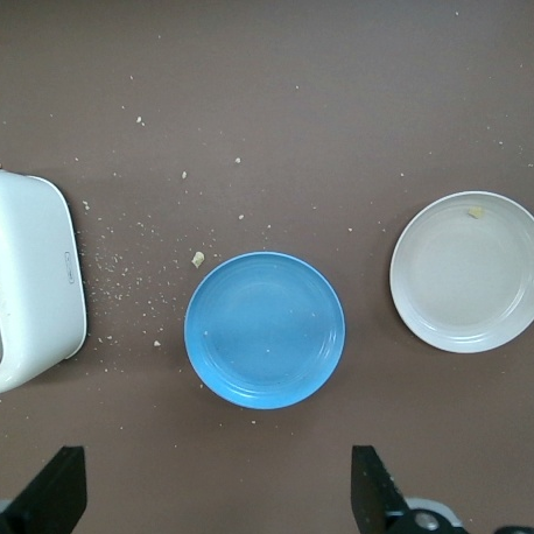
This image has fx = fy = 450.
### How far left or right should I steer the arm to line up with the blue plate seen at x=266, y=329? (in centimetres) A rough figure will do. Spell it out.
Three centimetres right.

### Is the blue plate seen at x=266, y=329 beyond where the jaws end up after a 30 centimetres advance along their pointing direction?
Yes.

